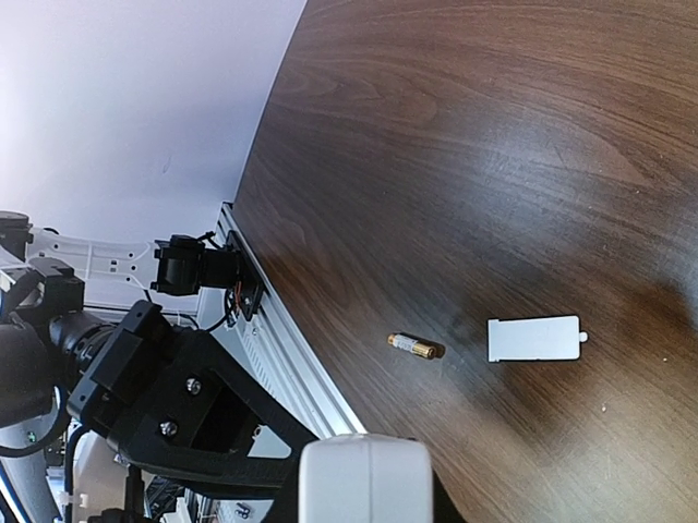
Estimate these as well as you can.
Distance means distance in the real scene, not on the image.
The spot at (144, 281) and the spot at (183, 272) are 61 mm apart.
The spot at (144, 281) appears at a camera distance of 463 mm.
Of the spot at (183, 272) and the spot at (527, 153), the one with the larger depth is the spot at (183, 272).
